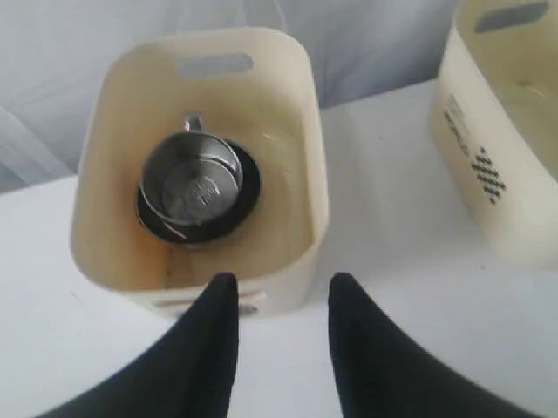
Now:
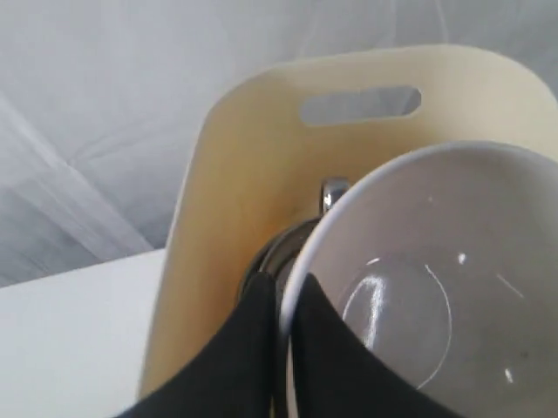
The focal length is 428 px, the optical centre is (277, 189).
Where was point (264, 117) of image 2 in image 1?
[152, 73]
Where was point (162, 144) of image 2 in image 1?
[82, 93]
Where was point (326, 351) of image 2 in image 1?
on the gripper
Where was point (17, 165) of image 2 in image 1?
out of view
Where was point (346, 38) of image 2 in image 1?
[212, 18]
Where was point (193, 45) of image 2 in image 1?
[100, 20]
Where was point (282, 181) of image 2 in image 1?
[171, 118]
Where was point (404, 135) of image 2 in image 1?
[249, 86]
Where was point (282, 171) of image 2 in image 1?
[170, 111]
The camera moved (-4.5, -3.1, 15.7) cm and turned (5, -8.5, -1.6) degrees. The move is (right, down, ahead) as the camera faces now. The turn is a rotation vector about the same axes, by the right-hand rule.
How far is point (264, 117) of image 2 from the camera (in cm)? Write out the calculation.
Match in image 1: (152, 73)
Lens distortion: small
Without the rotation = (152, 73) rotated by (-5, 8.5, 1.6) degrees = (223, 113)
Parallax in x = 223 − 264 = -41 px
Pixels from centre = 223 − 277 = -54 px
Depth = (focal length × move right − pixels from centre × move ahead) ÷ parallax = (428 × (-4.5) − (-54) × 15.7) ÷ (-41) = (-1926 − (-847.8)) ÷ (-41) = -1078.2 ÷ (-41) = 26.3 cm
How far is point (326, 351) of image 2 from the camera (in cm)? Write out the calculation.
Match in image 1: it moves with the camera, so can't triangulate
Depth by eye ≈ 7.9 cm
